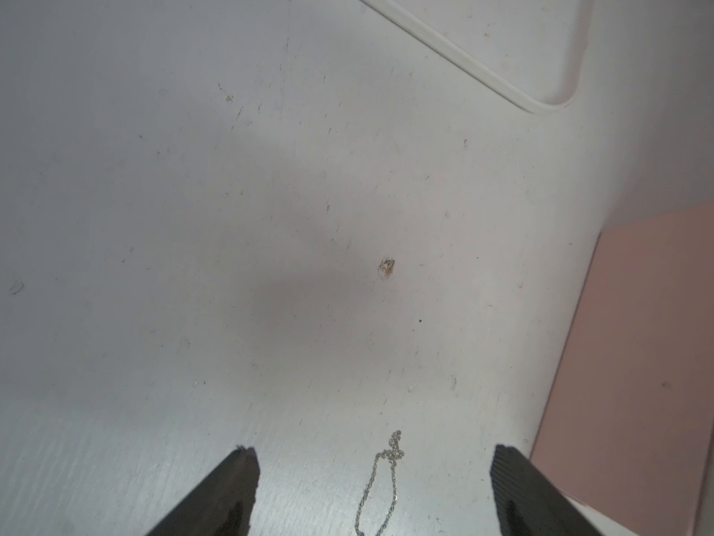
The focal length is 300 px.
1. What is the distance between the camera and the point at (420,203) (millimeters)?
188 millimeters.
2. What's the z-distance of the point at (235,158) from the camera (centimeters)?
Somewhere near 15.7 centimeters.
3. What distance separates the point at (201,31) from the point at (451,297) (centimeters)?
About 19.6 centimeters.
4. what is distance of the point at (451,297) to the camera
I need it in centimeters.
Somewhere near 18.8 centimeters.
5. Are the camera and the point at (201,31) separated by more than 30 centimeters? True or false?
false
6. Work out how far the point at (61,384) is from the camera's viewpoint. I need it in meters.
I'd say 0.122 meters.
